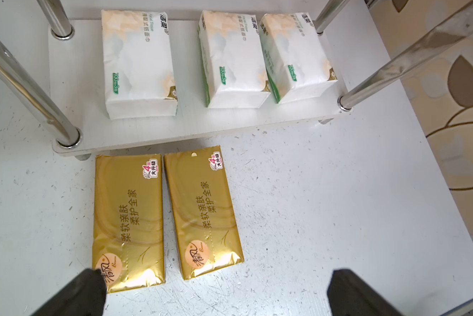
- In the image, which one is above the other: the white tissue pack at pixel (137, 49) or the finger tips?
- the white tissue pack at pixel (137, 49)
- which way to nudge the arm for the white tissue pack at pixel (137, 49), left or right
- left
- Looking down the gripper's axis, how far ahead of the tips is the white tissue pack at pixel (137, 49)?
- 268 millimeters
